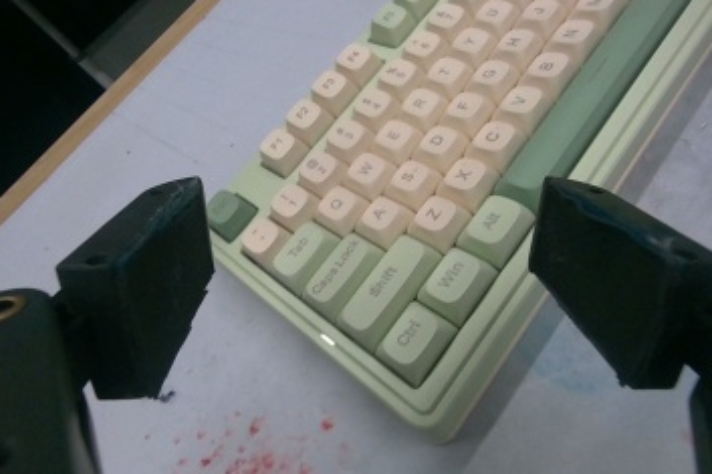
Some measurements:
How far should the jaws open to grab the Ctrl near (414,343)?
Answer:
Just about 16 millimetres.
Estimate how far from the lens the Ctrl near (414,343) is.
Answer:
About 136 millimetres.
